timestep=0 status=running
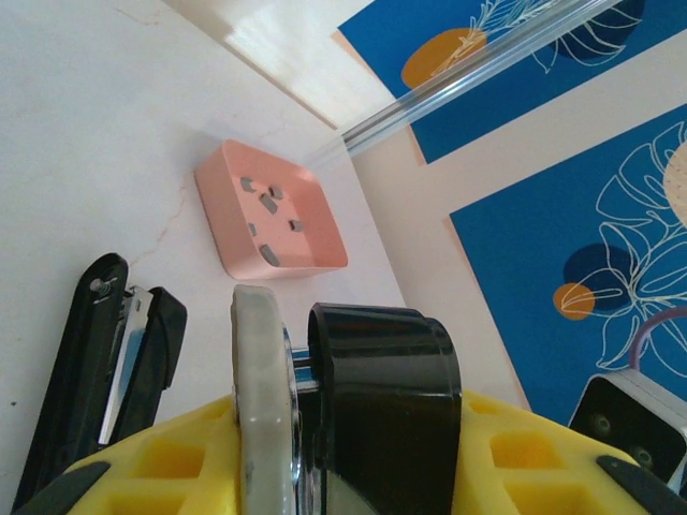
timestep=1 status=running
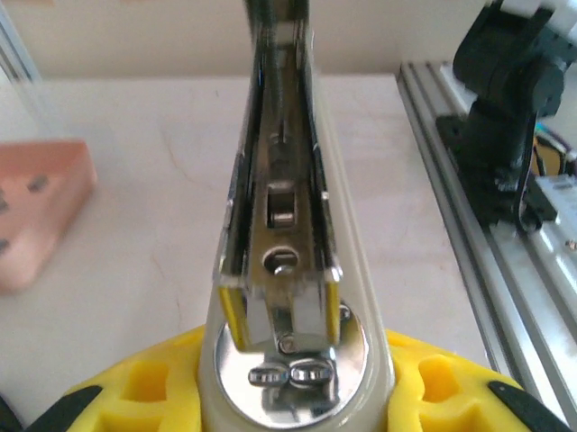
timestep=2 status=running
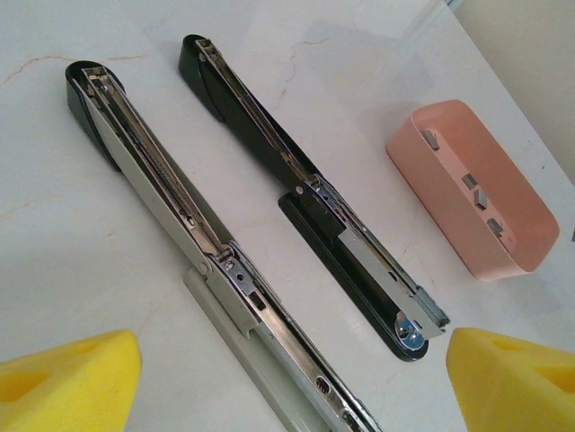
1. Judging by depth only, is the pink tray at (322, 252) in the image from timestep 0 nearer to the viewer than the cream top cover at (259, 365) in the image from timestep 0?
No.
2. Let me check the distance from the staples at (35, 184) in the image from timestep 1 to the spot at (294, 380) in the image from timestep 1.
44.8 centimeters.
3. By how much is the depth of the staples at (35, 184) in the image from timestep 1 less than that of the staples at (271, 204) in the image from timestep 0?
8.4 centimeters.
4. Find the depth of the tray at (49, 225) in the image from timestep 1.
31.7 centimeters.
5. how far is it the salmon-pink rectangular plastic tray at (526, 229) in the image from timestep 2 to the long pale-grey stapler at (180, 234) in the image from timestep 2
37.2 centimeters.
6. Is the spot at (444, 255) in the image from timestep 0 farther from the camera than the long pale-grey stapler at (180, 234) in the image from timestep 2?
Yes.
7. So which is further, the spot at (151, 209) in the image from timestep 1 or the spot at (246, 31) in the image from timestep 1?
The spot at (246, 31) in the image from timestep 1.
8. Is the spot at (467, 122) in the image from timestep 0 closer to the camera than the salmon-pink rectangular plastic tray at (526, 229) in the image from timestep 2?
No.
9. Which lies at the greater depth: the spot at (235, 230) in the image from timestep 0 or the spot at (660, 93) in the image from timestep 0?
The spot at (660, 93) in the image from timestep 0.
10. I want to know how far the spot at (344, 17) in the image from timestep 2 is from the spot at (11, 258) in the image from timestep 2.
44.8 centimeters.
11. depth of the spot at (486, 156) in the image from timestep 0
78.8 centimeters.
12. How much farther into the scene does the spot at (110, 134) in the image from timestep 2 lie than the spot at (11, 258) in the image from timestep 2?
2.9 centimeters.
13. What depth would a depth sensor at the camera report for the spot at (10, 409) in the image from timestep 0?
19.8 centimeters.
